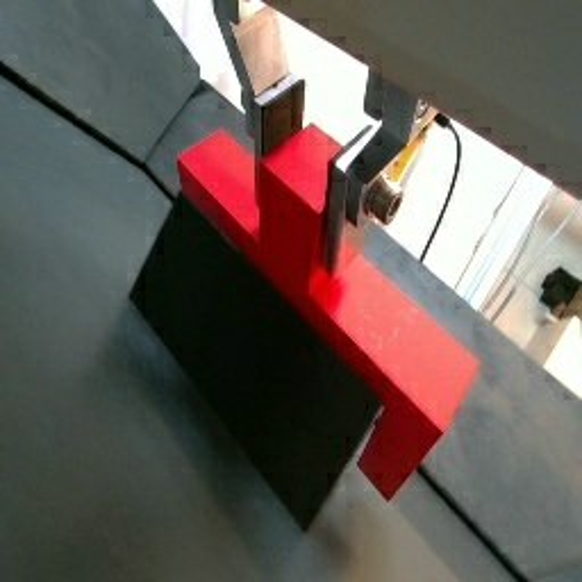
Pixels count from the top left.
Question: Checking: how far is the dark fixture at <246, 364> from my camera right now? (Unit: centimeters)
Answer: Close to 15.2 cm.

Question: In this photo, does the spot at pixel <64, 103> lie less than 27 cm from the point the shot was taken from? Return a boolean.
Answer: false

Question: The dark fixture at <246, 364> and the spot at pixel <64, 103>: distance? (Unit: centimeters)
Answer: Close to 36.1 cm.

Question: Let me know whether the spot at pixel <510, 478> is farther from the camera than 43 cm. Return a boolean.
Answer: false

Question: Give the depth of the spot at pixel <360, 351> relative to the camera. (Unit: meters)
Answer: I'd estimate 0.137 m.

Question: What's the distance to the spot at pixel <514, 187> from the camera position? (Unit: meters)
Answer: Close to 0.502 m.

